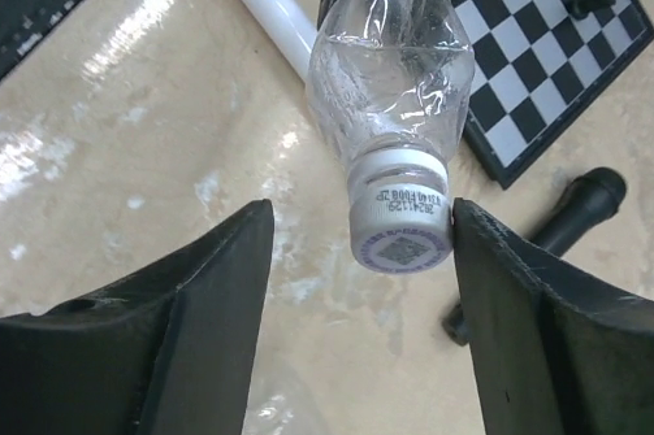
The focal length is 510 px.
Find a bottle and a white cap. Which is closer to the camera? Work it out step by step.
Bottle: at (390, 65), depth ≈ 16.7 cm
White cap: at (399, 221), depth ≈ 13.5 cm
Comparison: 13.5 < 16.7
Answer: white cap
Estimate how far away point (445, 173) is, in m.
0.15
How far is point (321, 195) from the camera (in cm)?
39.5
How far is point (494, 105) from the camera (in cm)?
46.1
